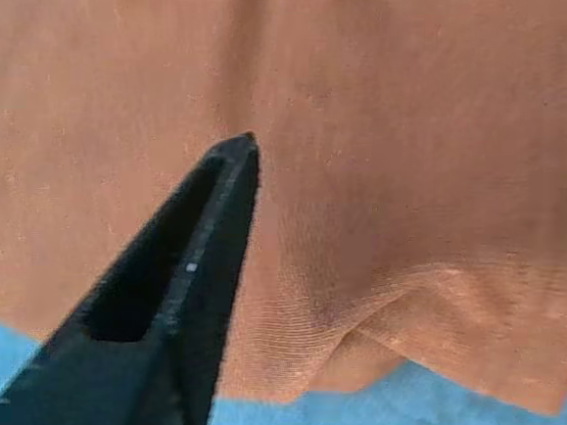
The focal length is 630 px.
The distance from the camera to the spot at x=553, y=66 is 155 millimeters.
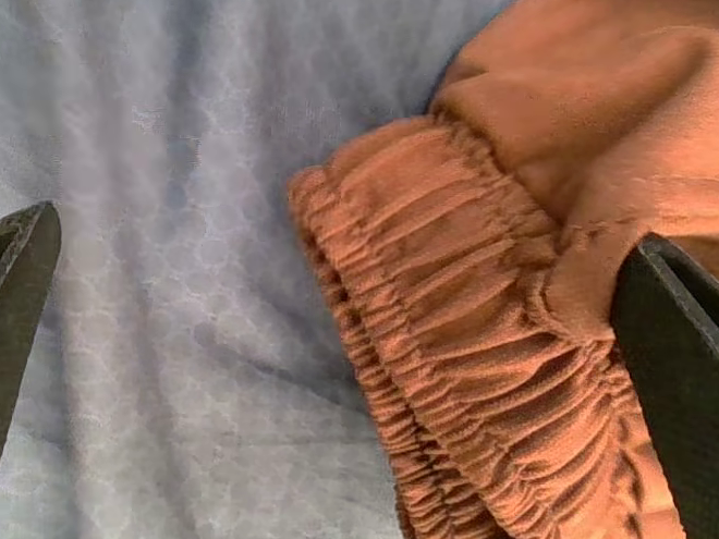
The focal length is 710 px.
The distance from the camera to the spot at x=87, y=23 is 141 millimeters.
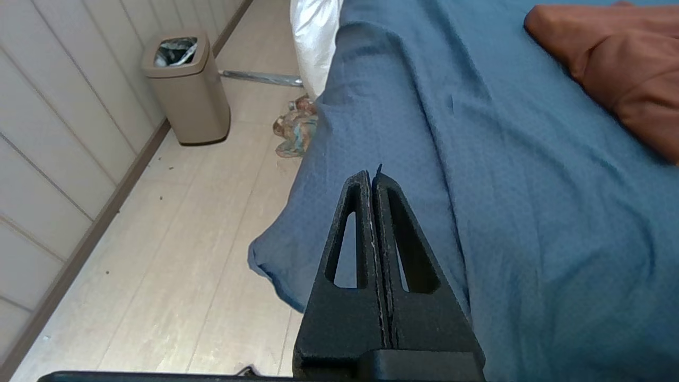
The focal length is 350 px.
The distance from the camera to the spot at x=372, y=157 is 342 millimeters.
